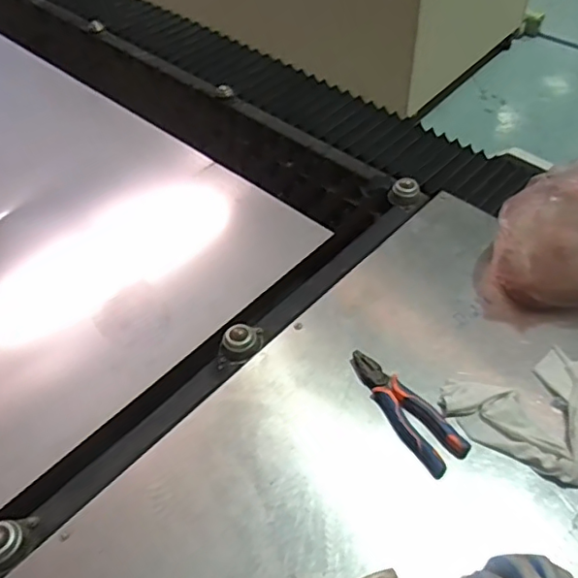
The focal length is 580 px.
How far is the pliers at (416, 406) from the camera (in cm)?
78.1
